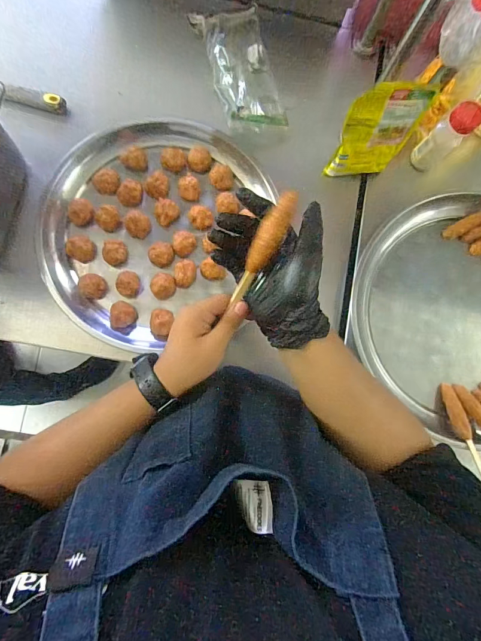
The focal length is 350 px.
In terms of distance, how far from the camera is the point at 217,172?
617 millimetres

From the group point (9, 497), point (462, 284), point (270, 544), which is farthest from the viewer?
point (462, 284)

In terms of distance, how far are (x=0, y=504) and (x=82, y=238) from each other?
0.388 metres

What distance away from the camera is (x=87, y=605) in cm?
18.0

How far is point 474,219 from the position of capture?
0.633 metres

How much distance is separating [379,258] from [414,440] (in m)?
0.345

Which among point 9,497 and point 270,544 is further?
point 9,497

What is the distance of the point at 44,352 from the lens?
1414 millimetres

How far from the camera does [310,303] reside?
33.9 centimetres

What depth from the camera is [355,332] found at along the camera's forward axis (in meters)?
0.590

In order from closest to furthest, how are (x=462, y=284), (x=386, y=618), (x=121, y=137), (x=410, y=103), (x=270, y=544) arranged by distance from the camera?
(x=386, y=618)
(x=270, y=544)
(x=410, y=103)
(x=121, y=137)
(x=462, y=284)

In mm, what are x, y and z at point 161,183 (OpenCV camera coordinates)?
(-134, -233, 597)

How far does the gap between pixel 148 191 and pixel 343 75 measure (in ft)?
1.619

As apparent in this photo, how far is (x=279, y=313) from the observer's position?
0.347 metres

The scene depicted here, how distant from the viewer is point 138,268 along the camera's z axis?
603 millimetres

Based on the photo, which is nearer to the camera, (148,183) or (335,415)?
(335,415)

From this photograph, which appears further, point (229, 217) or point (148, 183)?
point (148, 183)

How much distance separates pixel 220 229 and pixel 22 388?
3.089ft

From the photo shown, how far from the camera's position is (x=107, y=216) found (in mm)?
574

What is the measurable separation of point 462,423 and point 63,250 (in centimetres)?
72.6

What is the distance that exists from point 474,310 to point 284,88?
617 millimetres

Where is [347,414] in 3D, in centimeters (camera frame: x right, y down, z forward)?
(11.0, 9.6, 36.0)

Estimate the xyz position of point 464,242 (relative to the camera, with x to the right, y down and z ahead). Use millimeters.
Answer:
(411, -143, 644)
